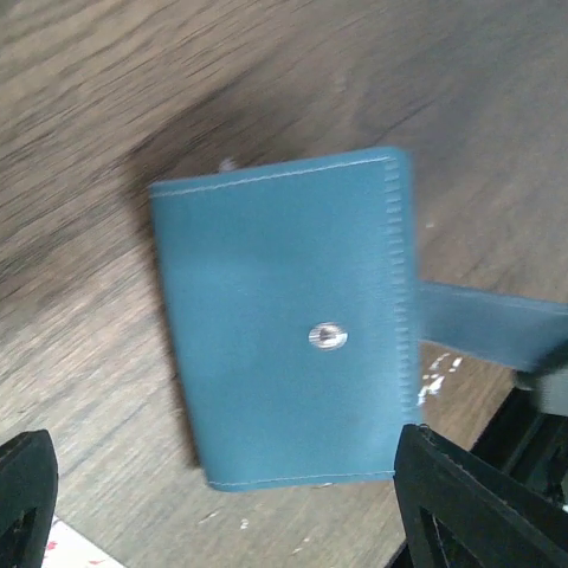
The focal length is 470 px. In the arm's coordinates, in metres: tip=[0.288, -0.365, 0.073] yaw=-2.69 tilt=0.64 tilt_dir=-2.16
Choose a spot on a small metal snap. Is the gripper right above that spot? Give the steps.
Small metal snap: at (328, 336)
Going straight down, the gripper lands at: (120, 377)
Gap right in the image ~ 0.051 m
Gap up in the image ~ 0.014 m
Image right, in the arm's axes = (cos(yaw), sin(yaw)) = (cos(-2.69), sin(-2.69)) = (-0.900, -0.436)
Image up, in the arm's axes = (-sin(yaw), cos(yaw)) = (0.436, -0.900)
Move = gap right * image right + gap up * image up = 0.051 * (-0.900, -0.436) + 0.014 * (0.436, -0.900) = (-0.040, -0.035) m
Target = tip + move = (0.288, -0.365) + (-0.040, -0.035) = (0.248, -0.400) m
Length of the move = sqrt((-0.040)**2 + (-0.035)**2) = 0.053 m
Lined up (within 0.02 m)? 0.053 >= 0.02, so no
